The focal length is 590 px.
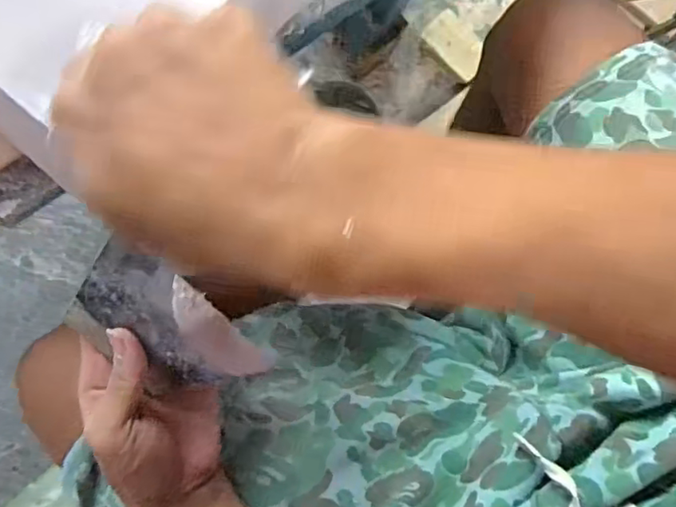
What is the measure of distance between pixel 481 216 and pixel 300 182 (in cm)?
5.6

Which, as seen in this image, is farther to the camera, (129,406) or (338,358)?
(338,358)

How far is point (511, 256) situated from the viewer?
0.583 feet

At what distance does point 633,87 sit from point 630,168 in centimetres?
30.5

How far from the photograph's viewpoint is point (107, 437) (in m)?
0.346

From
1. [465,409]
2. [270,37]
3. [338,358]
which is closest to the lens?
[270,37]

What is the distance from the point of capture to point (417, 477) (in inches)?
16.41

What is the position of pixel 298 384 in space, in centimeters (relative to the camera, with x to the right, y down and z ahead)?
(-3.1, 9.6, 45.8)

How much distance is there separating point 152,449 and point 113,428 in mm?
26

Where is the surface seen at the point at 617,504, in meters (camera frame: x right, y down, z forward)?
(0.155, 0.138, 0.356)

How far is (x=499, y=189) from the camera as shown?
180mm

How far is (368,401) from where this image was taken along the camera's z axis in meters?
0.459

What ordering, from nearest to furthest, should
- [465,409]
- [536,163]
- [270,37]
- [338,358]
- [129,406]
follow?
[536,163] < [270,37] < [129,406] < [465,409] < [338,358]

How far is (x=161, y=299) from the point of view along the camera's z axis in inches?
12.99

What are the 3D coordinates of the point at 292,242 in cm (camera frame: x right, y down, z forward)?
(-1.4, -0.4, 18.3)

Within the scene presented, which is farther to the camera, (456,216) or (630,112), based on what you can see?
(630,112)

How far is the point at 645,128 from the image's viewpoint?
420 mm

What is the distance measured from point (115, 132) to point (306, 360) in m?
0.321

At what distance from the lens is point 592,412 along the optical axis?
396 mm

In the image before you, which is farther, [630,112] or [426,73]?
[426,73]

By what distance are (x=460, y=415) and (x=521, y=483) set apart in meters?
0.063

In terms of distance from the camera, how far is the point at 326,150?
18.5 cm

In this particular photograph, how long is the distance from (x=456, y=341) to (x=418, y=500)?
0.132 m
